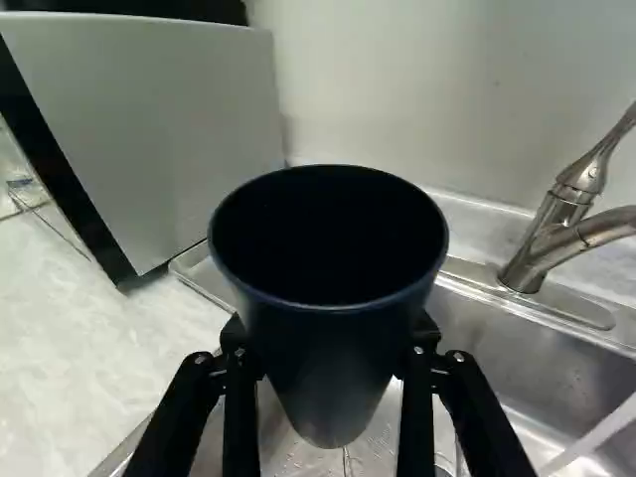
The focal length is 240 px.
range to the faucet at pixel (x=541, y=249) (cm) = 29.1
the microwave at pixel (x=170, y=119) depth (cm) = 27.9
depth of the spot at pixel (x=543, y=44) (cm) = 27.9
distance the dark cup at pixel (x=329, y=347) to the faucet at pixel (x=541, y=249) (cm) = 35.0
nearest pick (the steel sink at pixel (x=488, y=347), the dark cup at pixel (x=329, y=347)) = dark cup
